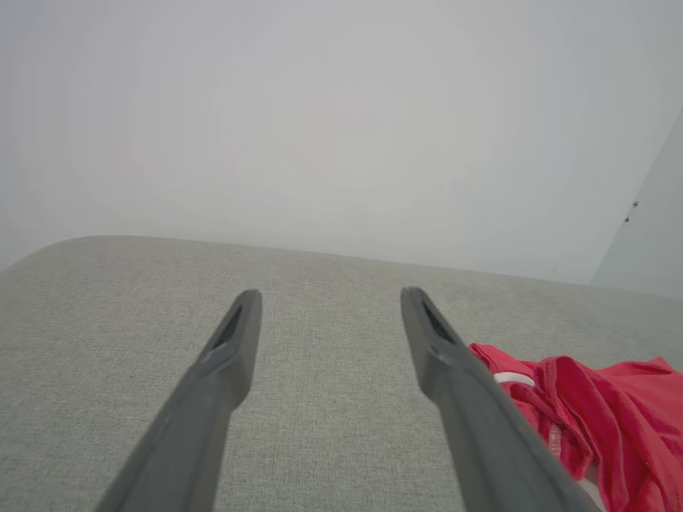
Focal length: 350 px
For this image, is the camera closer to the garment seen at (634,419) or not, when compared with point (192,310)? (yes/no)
yes
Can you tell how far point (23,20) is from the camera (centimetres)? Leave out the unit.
46.4
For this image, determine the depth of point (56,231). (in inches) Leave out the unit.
24.8
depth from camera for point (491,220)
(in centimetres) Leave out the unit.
71.2
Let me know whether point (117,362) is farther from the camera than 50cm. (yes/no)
no
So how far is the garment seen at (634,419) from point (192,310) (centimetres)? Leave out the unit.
35.3
